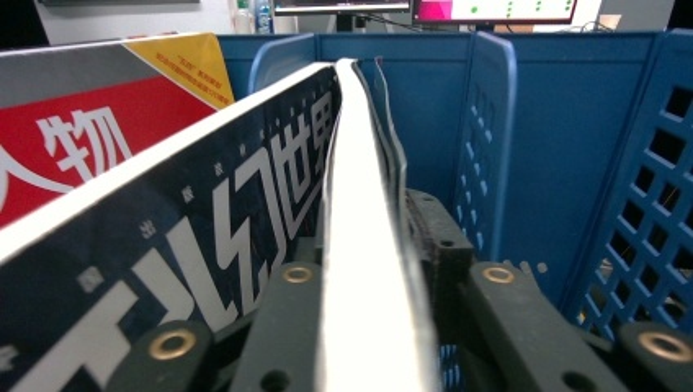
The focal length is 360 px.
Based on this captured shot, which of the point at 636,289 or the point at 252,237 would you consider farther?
the point at 636,289

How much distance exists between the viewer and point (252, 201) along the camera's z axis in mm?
102

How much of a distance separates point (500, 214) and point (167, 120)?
0.155 meters

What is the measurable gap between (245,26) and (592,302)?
136.6 centimetres

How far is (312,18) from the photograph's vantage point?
1779 millimetres

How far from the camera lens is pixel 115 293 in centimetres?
5.3

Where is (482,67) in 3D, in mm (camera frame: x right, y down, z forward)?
(59, -55, 150)

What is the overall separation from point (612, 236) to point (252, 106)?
0.653ft

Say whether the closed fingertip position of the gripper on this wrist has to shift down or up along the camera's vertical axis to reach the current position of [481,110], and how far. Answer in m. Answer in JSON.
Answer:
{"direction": "up", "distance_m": 0.045}

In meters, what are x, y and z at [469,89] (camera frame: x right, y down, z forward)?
(0.062, -0.054, 0.176)

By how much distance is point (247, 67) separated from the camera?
200mm

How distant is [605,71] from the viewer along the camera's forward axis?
17.2 centimetres

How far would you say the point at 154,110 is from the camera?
0.545ft

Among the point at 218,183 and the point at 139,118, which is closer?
the point at 218,183

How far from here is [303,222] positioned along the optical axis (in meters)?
0.147

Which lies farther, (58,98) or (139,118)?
(139,118)

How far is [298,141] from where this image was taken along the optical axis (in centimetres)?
13.1

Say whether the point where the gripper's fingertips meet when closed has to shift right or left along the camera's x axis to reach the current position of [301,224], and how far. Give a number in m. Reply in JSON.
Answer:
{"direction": "left", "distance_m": 0.026}

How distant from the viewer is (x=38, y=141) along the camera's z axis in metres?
0.124

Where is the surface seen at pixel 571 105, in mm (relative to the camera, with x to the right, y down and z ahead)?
(116, -47, 180)

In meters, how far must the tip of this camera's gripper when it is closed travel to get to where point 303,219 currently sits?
0.043

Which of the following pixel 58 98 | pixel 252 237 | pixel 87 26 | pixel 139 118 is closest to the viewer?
pixel 252 237

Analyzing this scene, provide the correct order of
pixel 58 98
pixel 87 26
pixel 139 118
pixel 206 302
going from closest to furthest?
1. pixel 206 302
2. pixel 58 98
3. pixel 139 118
4. pixel 87 26

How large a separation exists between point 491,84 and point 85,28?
1.658m

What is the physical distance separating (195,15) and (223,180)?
1.396 m

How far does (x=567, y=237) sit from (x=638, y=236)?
0.151 feet

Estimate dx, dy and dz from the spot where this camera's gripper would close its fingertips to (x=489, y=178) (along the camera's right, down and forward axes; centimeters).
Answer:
(4.2, -1.5, 1.3)
